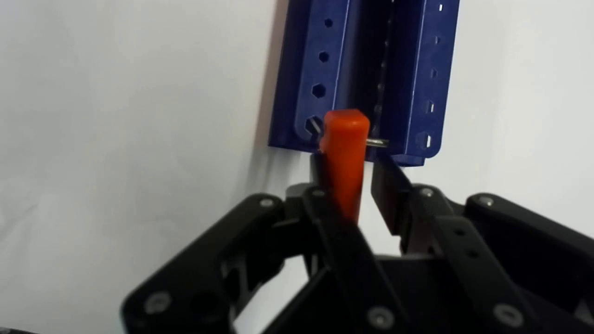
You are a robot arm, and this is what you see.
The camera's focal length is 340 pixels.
Query: Along the viewing direction, how far away is the blue rack at <334, 70> (centimetres)?
Result: About 22.3 centimeters from the camera.
Query: Distance of the spot at <3, 197> from the lens (centimetres)?
Result: Looks like 23.2 centimeters.
Query: Distance from the blue rack at <334, 70> to the spot at <269, 45> (centimetres)?
Result: I'd say 6.7 centimeters.
Query: How far is the spot at <372, 112> from where the picture was taken (centimetres)?
Result: 26.3 centimeters from the camera.
Query: What's the camera's distance to the spot at <85, 225> (centimetres)?
Result: Close to 23.6 centimeters.
